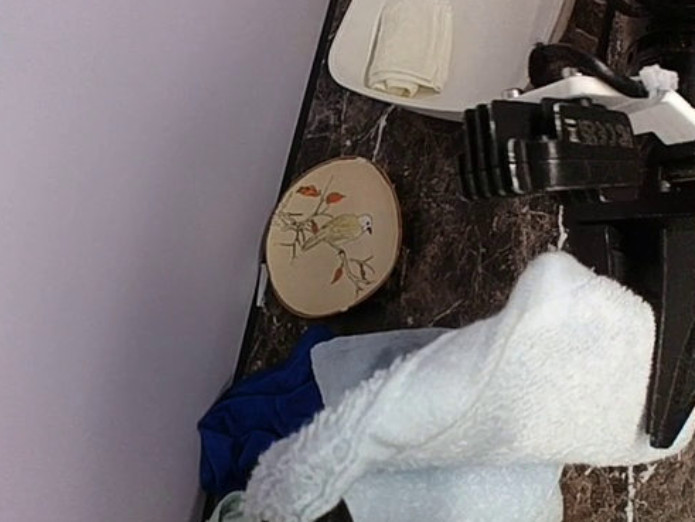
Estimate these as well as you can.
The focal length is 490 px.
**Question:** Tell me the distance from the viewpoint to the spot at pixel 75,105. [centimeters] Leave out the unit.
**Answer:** 44.6

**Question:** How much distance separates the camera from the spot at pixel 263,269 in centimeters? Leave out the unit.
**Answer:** 66.9

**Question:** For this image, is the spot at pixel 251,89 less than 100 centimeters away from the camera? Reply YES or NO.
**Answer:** YES

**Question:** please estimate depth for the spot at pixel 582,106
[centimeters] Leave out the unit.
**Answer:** 10.4

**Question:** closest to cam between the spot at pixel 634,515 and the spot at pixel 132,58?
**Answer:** spot at pixel 634,515

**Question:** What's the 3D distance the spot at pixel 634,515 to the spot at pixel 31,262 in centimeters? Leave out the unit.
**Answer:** 62.8

